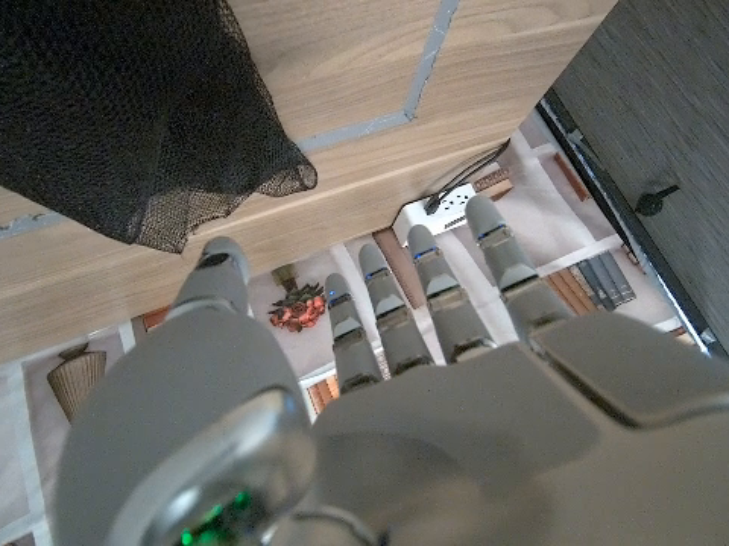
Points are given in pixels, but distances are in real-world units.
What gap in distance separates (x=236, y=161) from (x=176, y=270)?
0.761ft

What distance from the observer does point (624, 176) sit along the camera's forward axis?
62.42 inches

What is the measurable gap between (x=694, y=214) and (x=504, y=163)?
4.072 feet

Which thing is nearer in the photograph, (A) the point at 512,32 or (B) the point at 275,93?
(B) the point at 275,93

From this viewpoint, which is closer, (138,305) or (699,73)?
(138,305)

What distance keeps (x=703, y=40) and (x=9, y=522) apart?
2130 mm

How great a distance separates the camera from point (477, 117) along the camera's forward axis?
17.65 inches

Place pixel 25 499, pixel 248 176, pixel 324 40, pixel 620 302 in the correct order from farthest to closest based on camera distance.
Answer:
pixel 620 302 → pixel 25 499 → pixel 248 176 → pixel 324 40

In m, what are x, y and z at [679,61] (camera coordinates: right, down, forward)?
(1.158, -0.717, 1.344)

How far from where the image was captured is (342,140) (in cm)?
36.5

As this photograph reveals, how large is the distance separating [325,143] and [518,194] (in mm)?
474

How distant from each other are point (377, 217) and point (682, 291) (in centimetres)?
162.6

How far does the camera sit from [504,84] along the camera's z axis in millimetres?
413

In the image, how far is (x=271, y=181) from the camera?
31.8 cm

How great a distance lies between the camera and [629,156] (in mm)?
1552

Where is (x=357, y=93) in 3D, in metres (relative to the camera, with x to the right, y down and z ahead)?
(-0.007, -0.152, 0.316)

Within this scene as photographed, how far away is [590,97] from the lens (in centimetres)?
163.1

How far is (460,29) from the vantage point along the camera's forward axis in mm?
308

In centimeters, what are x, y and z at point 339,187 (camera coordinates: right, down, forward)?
(-3.4, -10.3, 44.5)

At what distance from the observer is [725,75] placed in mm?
1253

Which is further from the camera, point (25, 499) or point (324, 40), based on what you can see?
point (25, 499)

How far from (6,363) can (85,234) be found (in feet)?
1.064

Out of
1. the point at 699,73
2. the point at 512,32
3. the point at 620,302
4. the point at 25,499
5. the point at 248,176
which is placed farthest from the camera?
the point at 699,73
